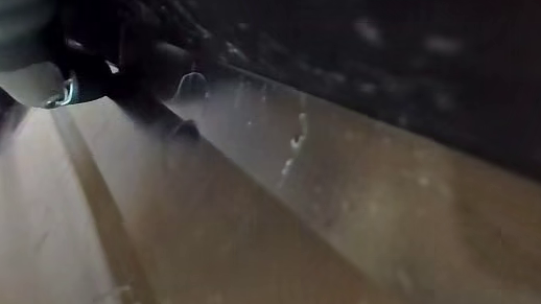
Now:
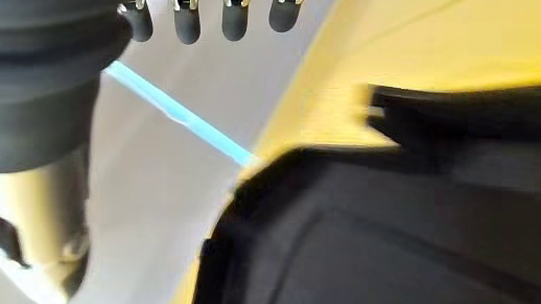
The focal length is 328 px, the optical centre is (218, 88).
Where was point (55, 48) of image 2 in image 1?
on the gripper
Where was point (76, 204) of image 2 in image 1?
on the gripper
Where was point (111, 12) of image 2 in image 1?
on the gripper
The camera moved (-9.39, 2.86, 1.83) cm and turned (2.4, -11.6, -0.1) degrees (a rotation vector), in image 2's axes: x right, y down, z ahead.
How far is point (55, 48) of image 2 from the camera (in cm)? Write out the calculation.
Same point in image 1: it moves with the camera, so can't triangulate
Estimated depth ≈ 6.1 cm
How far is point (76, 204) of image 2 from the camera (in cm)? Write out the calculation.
Same point in image 1: it moves with the camera, so can't triangulate
Estimated depth ≈ 9.2 cm
